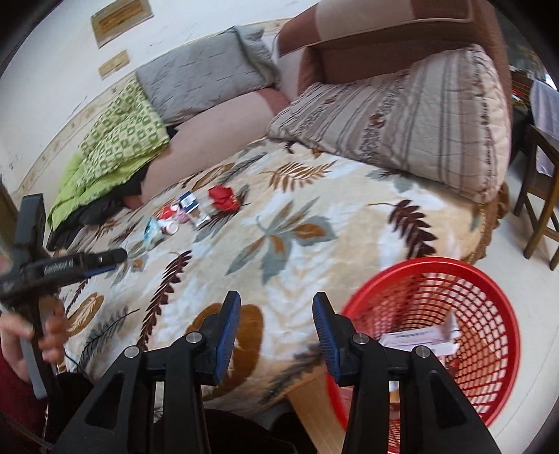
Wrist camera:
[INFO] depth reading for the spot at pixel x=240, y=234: 349mm
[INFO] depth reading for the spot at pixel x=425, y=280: 199mm
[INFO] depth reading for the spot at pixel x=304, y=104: 621mm
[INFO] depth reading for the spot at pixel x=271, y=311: 232mm
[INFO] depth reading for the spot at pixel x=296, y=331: 215mm
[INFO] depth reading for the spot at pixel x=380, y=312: 211mm
